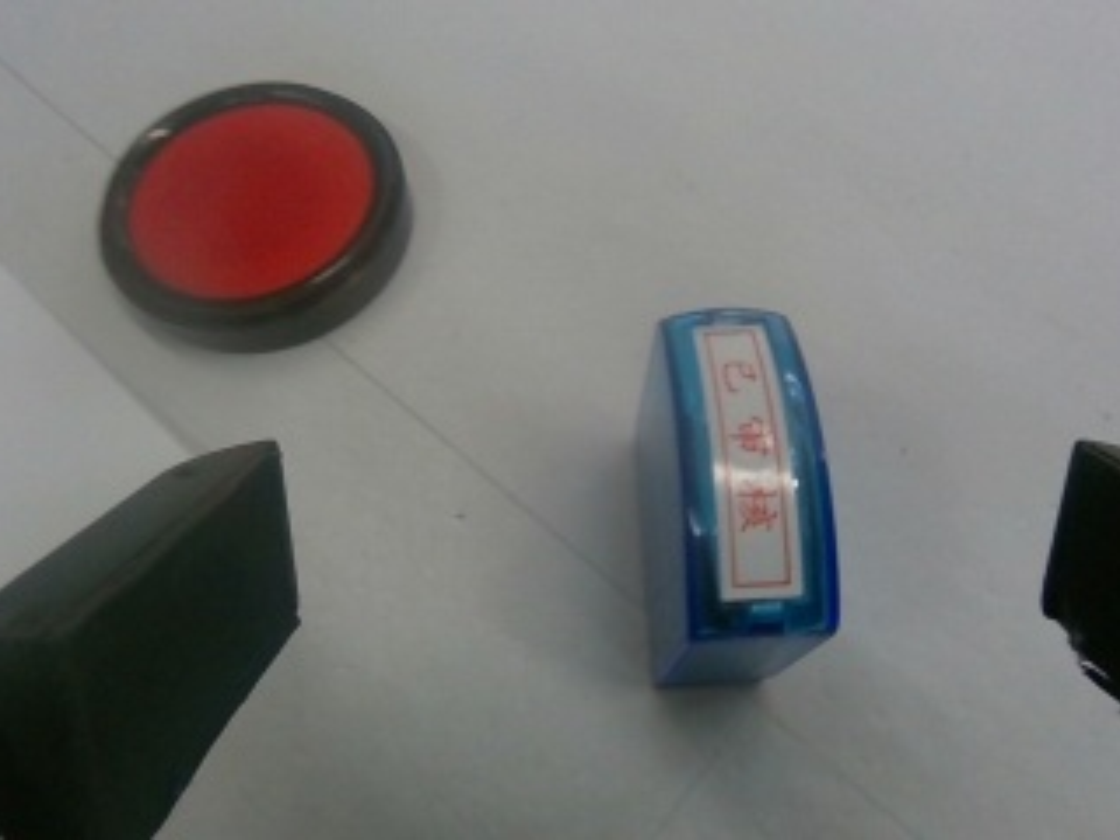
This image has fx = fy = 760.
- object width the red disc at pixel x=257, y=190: 0.055m
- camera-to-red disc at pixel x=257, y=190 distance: 0.173m
